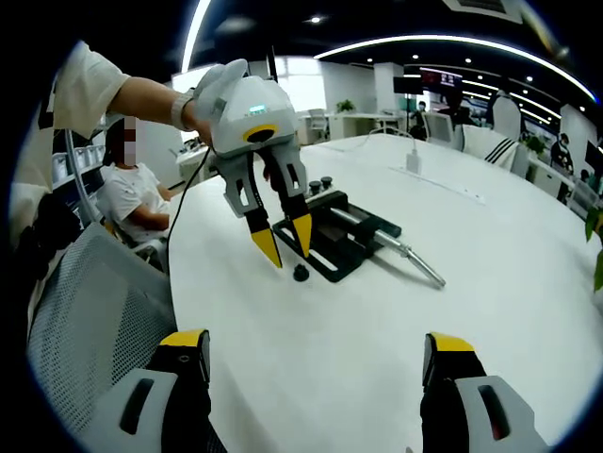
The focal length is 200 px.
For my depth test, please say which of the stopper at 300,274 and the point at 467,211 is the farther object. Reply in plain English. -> The point at 467,211 is the farther one.
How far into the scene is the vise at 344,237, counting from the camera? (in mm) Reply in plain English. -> Its depth is about 241 mm.
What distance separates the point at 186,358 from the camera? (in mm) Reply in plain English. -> Looks like 67 mm.
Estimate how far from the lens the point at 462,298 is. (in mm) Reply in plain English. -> 170 mm, roughly.
